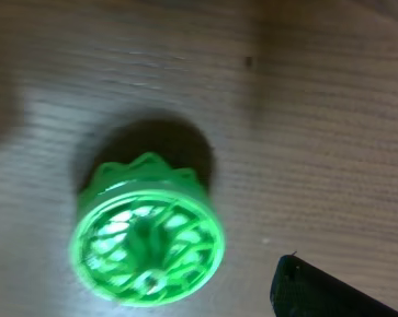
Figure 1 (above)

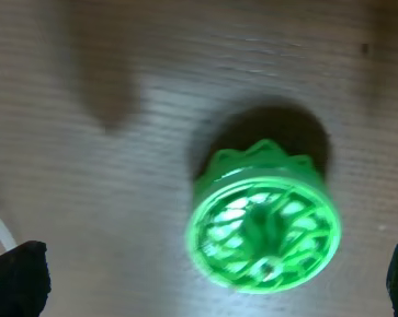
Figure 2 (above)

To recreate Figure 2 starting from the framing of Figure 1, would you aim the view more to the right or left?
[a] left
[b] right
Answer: [a] left
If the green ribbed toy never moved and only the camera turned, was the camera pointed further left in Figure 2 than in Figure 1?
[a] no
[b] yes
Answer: [b] yes
